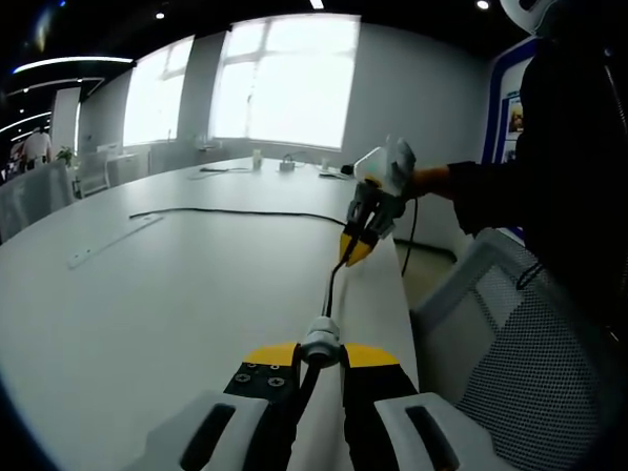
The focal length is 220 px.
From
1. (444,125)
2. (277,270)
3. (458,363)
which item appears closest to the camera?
(458,363)

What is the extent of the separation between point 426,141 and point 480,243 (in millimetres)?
2334

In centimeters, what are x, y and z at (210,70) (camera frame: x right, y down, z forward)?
(-143.0, -228.4, 219.5)

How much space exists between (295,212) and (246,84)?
2.61 m

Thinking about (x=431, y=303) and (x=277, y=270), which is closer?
(x=431, y=303)

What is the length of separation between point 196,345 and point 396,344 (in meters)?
0.23

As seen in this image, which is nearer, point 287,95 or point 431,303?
point 431,303

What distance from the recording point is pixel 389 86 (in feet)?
6.31

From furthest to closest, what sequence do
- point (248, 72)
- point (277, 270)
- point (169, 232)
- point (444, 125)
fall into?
point (248, 72) → point (444, 125) → point (169, 232) → point (277, 270)

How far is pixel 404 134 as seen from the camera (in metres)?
2.09

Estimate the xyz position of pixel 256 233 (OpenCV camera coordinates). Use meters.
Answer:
(-0.126, -0.004, 0.475)

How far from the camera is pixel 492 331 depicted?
16.0cm

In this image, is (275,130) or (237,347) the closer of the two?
(237,347)

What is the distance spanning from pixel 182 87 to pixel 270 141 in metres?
1.83

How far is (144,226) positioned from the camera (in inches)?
16.90

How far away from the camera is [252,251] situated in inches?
15.90

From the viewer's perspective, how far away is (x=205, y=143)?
2.56m

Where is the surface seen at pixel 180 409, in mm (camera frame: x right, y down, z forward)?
(-120, 152, 124)

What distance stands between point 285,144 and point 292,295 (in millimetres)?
2457

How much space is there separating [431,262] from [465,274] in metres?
2.37

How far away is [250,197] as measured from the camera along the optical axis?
736 millimetres

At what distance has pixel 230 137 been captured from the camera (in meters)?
2.57

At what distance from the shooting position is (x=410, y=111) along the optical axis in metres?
1.98
